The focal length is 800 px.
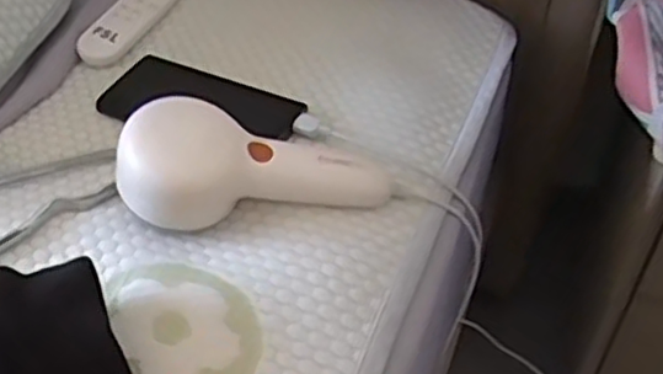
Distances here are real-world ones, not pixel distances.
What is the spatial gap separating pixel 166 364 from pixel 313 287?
9.7cm

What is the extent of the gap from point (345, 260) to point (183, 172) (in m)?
0.110

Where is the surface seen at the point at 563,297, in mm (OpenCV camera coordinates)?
(285, 138, 1026)

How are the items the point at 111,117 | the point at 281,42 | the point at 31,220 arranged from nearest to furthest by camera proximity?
the point at 31,220, the point at 111,117, the point at 281,42

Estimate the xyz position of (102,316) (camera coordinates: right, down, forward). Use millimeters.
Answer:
(-125, 71, 422)

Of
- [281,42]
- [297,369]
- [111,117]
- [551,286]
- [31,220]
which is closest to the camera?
[297,369]

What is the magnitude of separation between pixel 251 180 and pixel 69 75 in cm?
22.3

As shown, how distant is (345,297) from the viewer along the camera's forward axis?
18.30 inches

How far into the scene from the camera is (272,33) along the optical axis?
0.641 metres

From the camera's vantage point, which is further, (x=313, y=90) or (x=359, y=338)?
(x=313, y=90)

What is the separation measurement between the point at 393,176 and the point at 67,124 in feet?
0.787

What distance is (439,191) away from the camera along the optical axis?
0.538 m

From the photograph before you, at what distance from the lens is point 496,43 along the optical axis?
0.665 meters

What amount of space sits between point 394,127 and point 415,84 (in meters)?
0.057

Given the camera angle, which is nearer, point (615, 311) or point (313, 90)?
point (313, 90)

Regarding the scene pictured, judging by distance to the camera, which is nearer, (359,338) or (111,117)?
(359,338)

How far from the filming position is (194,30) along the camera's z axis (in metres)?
0.657

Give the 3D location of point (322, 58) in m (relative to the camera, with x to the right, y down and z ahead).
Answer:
(-0.008, -0.097, 0.617)

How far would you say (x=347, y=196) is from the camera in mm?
508

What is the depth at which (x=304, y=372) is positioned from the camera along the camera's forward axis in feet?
1.409

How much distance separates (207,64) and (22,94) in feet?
0.474

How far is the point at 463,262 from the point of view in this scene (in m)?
0.543

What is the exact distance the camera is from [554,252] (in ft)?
3.280
